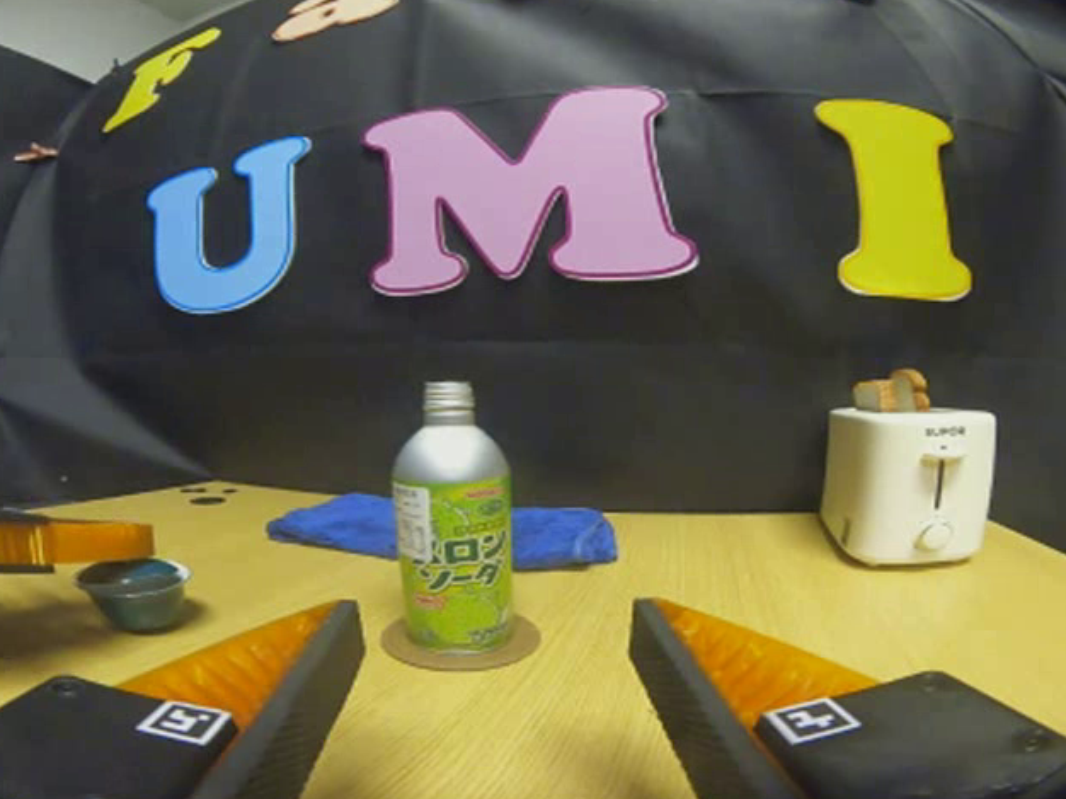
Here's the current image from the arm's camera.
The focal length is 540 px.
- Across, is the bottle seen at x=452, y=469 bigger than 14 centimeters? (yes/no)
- no
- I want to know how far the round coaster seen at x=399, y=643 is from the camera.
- 32.0 centimeters
